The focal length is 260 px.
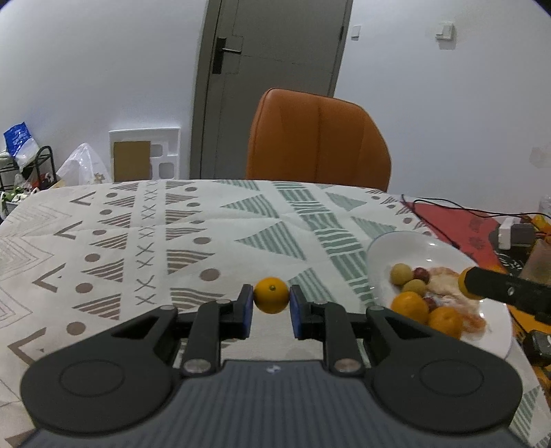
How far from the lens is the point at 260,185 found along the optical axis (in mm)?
426

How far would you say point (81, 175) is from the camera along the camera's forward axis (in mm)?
1127

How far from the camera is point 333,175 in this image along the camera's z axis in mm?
759

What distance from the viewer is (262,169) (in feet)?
1.926

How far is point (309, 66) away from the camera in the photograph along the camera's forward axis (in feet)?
4.525

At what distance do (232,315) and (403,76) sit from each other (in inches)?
51.14

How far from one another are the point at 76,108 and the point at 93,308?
1625 mm

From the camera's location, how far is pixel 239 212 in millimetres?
338

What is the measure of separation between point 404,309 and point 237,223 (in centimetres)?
21.4

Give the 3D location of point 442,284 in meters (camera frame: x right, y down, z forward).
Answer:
(0.204, 0.066, 0.257)

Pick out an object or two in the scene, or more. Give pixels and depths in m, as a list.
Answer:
- table (212, 224): 0.303 m
- orange chair (318, 138): 0.705 m
- grey door (271, 68): 1.338 m
- white plate (386, 241): 0.279 m

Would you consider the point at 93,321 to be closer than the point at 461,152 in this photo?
Yes

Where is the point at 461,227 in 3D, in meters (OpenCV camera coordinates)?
(0.429, -0.007, 0.470)

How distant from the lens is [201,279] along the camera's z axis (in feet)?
0.749

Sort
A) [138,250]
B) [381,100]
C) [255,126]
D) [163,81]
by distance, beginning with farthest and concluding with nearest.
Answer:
[163,81] > [381,100] > [255,126] > [138,250]

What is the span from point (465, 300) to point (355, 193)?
0.287 metres

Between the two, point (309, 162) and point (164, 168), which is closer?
point (309, 162)

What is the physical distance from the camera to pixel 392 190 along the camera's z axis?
1137mm
